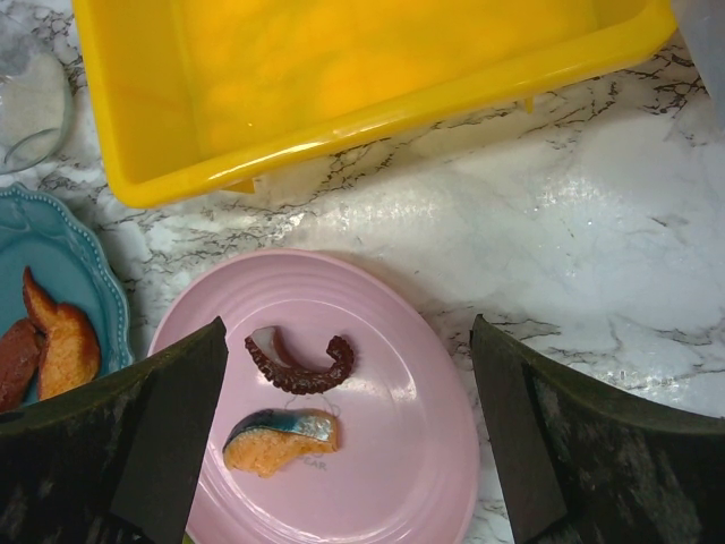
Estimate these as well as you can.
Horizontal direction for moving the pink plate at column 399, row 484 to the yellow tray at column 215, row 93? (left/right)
left

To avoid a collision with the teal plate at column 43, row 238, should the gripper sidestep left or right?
right

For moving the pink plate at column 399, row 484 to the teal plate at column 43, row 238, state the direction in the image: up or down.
up

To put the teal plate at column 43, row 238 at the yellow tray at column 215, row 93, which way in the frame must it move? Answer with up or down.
up

